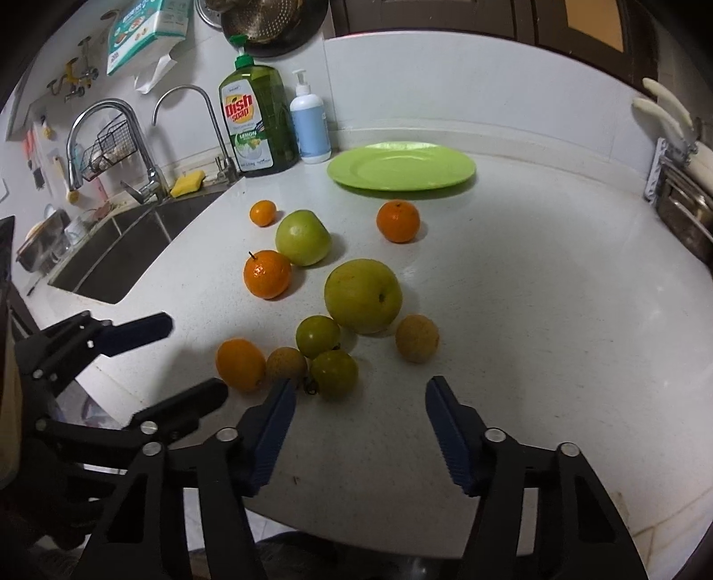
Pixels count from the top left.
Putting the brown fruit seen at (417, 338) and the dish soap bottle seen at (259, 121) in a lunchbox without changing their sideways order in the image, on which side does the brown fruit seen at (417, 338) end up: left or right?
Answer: right
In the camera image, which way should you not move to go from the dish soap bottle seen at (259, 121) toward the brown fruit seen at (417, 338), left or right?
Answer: left
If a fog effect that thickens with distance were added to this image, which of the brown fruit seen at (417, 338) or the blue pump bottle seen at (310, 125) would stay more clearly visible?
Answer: the brown fruit
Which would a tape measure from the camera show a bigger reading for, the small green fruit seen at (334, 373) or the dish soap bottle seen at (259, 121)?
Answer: the dish soap bottle
